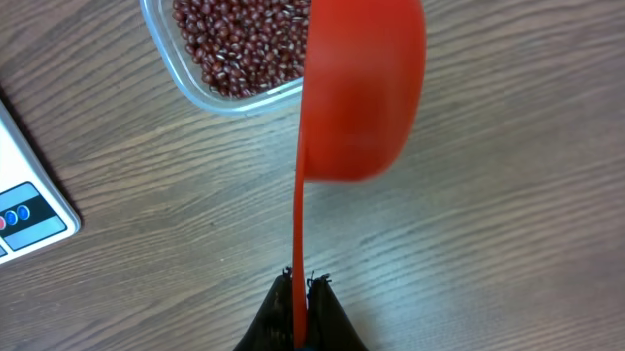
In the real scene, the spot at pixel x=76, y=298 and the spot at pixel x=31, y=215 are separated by eleven centimetres, point to point.
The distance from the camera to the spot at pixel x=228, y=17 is twenty-three centimetres.
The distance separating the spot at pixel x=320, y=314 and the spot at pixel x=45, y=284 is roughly forty-one centimetres.
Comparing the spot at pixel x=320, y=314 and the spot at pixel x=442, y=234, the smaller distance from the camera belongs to the spot at pixel x=320, y=314.
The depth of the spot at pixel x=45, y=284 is thirty-four centimetres.
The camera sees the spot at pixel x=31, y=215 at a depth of thirty centimetres.
